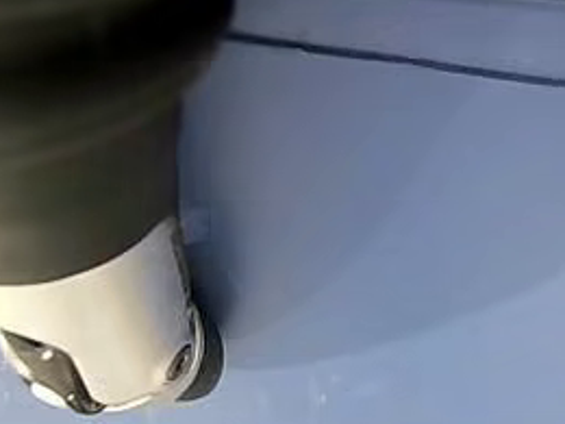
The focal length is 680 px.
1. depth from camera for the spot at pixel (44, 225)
0.07 m
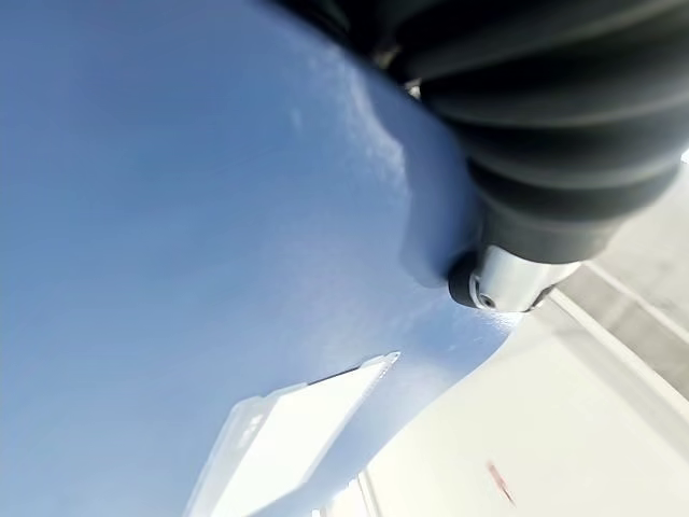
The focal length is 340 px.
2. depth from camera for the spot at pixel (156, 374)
0.09 m
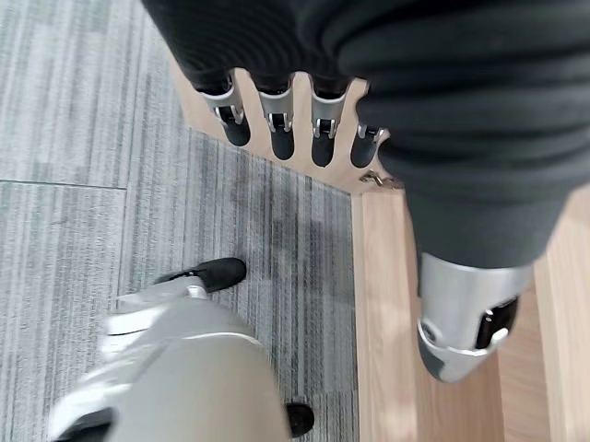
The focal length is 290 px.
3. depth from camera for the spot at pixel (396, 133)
0.06 m
